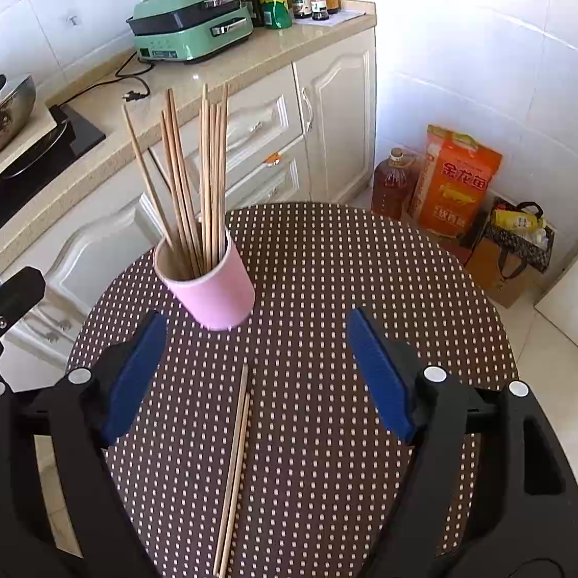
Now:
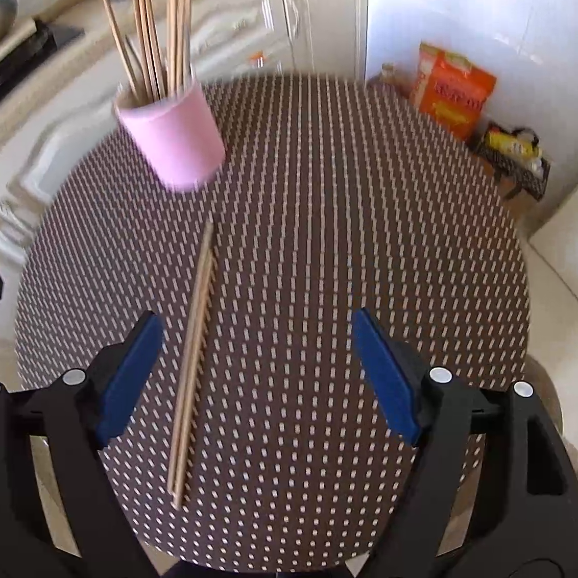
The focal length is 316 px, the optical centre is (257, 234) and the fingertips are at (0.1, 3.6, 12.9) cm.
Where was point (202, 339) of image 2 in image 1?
[242, 464]
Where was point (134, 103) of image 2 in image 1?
[170, 258]
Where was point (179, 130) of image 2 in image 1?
[218, 292]
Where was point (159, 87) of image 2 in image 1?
[195, 247]
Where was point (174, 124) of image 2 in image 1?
[213, 289]
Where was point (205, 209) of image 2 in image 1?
[239, 351]
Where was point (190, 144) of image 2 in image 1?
[225, 298]
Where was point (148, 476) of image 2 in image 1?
[195, 562]
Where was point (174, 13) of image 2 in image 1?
[207, 174]
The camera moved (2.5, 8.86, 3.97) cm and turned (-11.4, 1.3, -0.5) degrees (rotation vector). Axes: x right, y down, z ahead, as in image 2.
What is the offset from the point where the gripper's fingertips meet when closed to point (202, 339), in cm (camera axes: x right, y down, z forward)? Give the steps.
In image 1: (242, 464)
Lens distortion: too large to triangulate
Depth by eye ≈ 27.8 cm
Right of the camera ≈ -5.1 cm
Down from the camera ≈ 9.7 cm
Offset = (right, down, depth) - fingertips = (-5.1, 9.7, 27.8) - (0.1, 3.6, 12.9) = (-5.2, 6.1, 14.9) cm
Between the fingers? no
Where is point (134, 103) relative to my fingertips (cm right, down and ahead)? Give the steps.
In image 1: (170, 258)
Lens distortion: too large to triangulate
Depth by eye ≈ 27.7 cm
Right of the camera ≈ -12.2 cm
Down from the camera ≈ -13.0 cm
Offset = (right, down, depth) - fingertips = (-12.2, -13.0, 27.7) - (0.1, 3.6, 12.9) = (-12.3, -16.6, 14.8) cm
Between the fingers? no
